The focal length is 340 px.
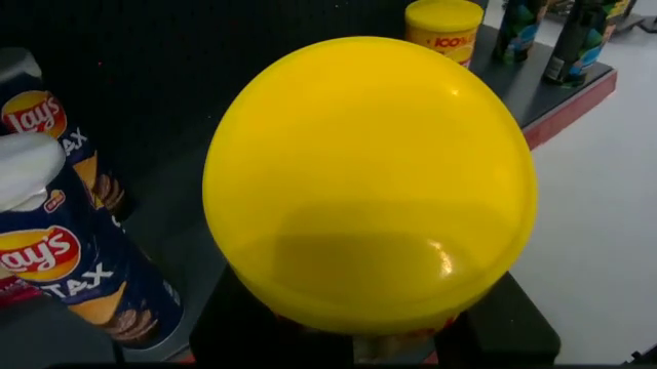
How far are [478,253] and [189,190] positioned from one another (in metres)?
0.458

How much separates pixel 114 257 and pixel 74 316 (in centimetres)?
17.5

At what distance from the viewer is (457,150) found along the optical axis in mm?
69

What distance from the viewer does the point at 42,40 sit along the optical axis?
359mm

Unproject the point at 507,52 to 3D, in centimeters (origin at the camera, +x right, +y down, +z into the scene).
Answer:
(34.2, -26.7, 63.6)

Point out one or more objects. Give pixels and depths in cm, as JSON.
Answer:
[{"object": "red can", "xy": [370, 185], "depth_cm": 6.6}]

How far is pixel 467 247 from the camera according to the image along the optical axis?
0.061m

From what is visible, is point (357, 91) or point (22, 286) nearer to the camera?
point (357, 91)

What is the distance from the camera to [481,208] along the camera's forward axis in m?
0.064

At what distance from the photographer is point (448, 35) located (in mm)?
306

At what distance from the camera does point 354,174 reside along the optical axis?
6.7 centimetres

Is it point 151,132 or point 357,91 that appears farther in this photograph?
point 151,132

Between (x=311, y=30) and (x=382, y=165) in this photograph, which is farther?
(x=311, y=30)

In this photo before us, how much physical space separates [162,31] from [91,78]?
103mm

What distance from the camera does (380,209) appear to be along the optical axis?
0.064 meters

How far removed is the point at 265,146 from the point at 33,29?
1.444 feet

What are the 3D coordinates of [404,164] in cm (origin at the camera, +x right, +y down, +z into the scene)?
(1.5, -0.5, 6.7)

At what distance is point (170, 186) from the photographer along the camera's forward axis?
46.9 centimetres
